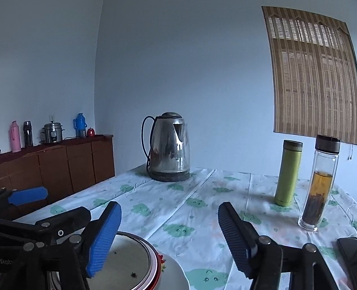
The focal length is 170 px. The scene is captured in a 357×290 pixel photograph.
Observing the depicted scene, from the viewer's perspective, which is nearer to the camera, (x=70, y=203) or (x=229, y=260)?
(x=229, y=260)

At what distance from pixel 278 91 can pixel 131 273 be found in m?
1.894

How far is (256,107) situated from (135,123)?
1503 mm

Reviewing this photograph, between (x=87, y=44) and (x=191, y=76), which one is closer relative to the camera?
(x=191, y=76)

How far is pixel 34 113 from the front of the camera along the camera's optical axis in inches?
63.43

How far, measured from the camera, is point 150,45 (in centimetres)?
198.5

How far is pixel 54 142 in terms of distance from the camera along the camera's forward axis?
1646 mm

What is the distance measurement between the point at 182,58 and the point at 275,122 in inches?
48.99

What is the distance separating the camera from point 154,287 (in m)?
0.120

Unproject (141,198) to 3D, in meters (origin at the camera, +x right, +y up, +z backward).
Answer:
(-0.107, -0.153, -0.476)

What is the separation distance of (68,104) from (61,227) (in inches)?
102.91

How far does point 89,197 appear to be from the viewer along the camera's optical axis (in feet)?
1.500

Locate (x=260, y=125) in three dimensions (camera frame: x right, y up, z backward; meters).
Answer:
(0.836, 0.213, -1.624)

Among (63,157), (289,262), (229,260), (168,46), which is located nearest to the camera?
(289,262)

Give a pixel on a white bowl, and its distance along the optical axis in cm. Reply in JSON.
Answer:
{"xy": [122, 269], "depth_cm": 17.0}

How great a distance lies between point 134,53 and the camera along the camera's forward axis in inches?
83.00

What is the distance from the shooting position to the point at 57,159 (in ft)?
5.356

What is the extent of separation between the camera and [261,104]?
1589 millimetres
